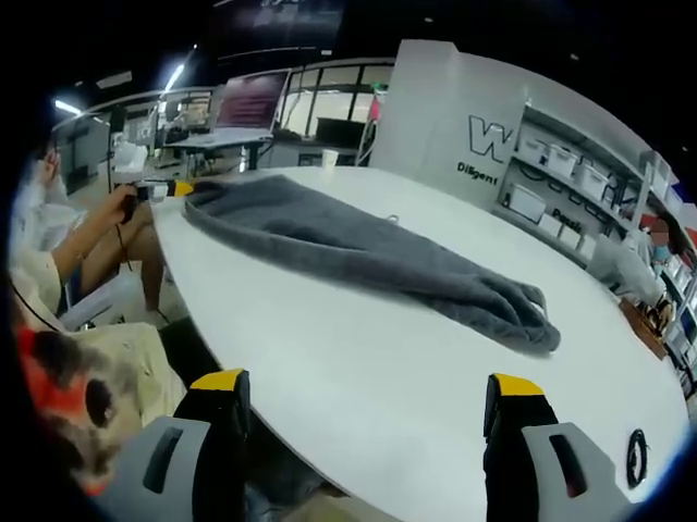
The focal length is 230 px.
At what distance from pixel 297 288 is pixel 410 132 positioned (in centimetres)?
282.6

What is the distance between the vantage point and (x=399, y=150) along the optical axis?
254.3cm

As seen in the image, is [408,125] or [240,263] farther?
[408,125]

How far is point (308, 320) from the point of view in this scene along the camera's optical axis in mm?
211

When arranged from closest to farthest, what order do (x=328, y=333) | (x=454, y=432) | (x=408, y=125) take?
(x=454, y=432) → (x=328, y=333) → (x=408, y=125)

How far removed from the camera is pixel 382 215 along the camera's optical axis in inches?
20.07

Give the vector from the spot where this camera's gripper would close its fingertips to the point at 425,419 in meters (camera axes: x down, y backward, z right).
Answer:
(0.058, -0.017, 0.039)

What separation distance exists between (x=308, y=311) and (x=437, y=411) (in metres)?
0.150

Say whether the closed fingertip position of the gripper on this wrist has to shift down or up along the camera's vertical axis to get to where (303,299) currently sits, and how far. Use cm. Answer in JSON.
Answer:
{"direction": "up", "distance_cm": 2.6}

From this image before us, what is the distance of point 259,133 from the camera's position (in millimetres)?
569

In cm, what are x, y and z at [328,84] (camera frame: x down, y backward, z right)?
(-347.0, -321.4, -58.7)

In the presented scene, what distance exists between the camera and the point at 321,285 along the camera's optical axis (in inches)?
10.18

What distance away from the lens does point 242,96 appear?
0.562 m

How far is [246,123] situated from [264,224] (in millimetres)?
544

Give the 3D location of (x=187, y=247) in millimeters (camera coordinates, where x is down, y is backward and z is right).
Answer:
(-33, -258, -242)

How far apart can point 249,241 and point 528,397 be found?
322mm

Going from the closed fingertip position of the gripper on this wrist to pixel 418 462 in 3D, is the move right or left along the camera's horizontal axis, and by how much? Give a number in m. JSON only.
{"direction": "right", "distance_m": 0.029}

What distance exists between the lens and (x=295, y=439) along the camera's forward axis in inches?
4.54

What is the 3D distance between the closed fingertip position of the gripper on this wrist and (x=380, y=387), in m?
0.053

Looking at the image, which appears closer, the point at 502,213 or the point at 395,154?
the point at 502,213

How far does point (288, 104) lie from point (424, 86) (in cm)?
326.8

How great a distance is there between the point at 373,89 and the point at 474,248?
146.27 inches

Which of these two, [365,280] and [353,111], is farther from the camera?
[353,111]

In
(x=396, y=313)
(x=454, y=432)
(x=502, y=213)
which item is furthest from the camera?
(x=502, y=213)

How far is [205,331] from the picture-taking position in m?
0.165

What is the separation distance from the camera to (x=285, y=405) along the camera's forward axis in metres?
0.136

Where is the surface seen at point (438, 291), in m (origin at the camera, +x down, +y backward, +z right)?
(0.026, -0.267, 0.094)
